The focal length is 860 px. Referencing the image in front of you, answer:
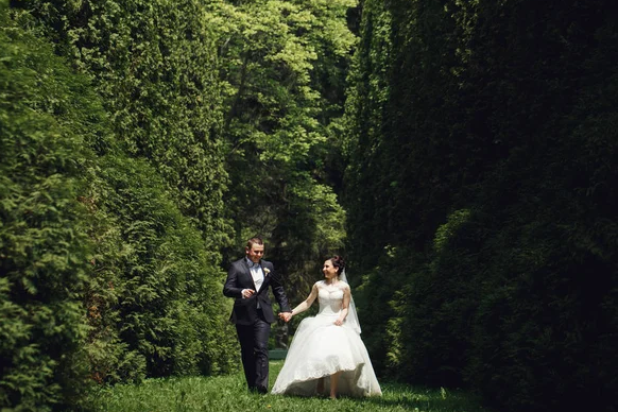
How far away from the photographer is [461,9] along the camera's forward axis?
53.7ft

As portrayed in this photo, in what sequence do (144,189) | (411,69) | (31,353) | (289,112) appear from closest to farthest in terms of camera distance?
(31,353) → (144,189) → (411,69) → (289,112)

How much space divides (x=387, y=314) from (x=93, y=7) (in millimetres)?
8688

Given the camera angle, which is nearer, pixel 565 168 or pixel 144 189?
pixel 565 168

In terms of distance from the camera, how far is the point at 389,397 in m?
11.6

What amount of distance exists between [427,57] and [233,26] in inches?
448

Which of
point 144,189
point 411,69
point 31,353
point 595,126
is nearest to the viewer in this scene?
point 31,353

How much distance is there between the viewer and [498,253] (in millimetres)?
11938

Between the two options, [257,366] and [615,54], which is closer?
[615,54]

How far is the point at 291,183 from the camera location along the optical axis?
33936 millimetres

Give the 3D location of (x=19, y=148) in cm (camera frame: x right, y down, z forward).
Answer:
(-233, -47, 695)

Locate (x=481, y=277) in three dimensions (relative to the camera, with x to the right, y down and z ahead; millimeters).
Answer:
(2494, 1036, 12493)

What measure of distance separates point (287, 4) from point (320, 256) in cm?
1090

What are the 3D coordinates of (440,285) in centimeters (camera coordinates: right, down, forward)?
(220, 133, 1453)

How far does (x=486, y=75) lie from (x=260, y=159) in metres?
16.6

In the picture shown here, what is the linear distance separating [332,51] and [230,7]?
6.58 m

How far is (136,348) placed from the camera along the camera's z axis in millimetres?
13261

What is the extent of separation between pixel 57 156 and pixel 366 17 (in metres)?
22.2

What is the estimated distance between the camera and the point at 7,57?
22.7 ft

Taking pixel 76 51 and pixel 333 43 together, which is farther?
pixel 333 43

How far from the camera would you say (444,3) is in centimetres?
1760

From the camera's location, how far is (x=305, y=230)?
34439 millimetres

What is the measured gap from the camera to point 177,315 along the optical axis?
48.1ft
